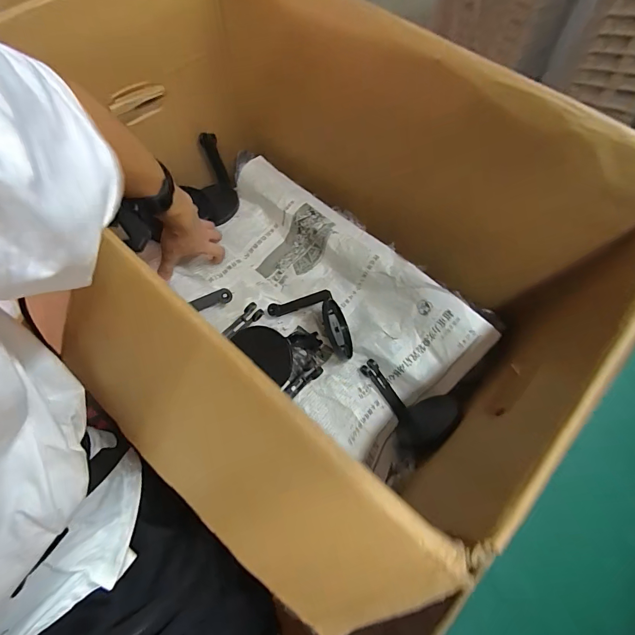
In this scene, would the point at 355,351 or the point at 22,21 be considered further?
the point at 355,351

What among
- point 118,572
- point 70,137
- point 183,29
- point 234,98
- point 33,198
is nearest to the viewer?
point 33,198

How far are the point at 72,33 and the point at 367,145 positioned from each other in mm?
423

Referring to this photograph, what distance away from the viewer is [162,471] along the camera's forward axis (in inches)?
12.93

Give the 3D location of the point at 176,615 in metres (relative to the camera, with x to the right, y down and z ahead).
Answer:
(-0.145, 0.308, 0.378)

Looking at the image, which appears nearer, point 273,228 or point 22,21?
point 22,21

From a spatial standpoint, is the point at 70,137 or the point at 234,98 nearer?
the point at 70,137

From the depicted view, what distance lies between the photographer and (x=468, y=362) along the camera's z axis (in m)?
0.53

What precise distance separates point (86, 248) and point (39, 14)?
0.38 m

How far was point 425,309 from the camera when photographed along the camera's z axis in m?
0.57

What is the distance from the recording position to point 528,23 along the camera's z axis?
111.6 centimetres

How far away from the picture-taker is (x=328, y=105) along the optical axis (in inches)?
22.39

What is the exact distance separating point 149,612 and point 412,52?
655 millimetres

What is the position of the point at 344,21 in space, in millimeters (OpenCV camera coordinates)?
(31, -344, 426)

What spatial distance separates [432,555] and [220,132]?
692 mm

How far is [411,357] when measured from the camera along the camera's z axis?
1.911ft

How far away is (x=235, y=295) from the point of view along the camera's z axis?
2.091 feet

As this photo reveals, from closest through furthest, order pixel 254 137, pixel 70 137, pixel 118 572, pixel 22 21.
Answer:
pixel 70 137 → pixel 118 572 → pixel 22 21 → pixel 254 137

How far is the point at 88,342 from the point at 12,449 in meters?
0.10

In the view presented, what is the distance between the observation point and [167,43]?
0.51 m

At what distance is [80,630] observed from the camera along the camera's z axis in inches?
12.75

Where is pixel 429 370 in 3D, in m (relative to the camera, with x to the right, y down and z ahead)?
(0.174, 0.082, 0.569)

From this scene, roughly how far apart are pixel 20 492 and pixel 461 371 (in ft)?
1.69
